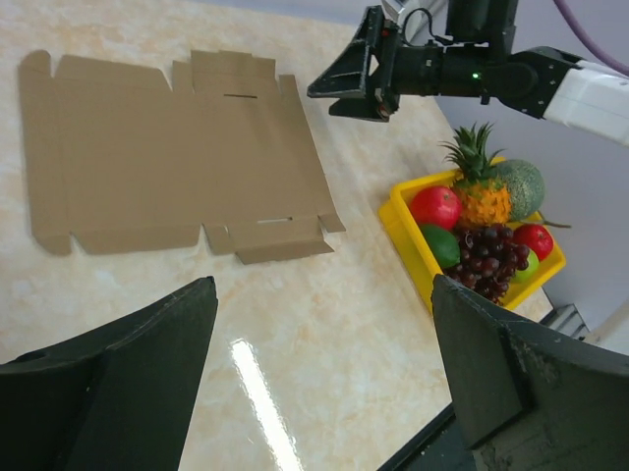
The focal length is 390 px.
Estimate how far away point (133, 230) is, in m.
0.406
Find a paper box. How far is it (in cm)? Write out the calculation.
Location: (168, 157)
Edge pixels: (25, 157), (317, 157)
Span in pixels = 317 − 25 = 292 px
Real span ≈ 36.2 cm
Depth = focal length × real span ÷ span in pixels = 390 × 36.2 ÷ 292 = 48.3 cm
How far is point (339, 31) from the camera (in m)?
0.768
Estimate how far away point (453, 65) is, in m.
0.433
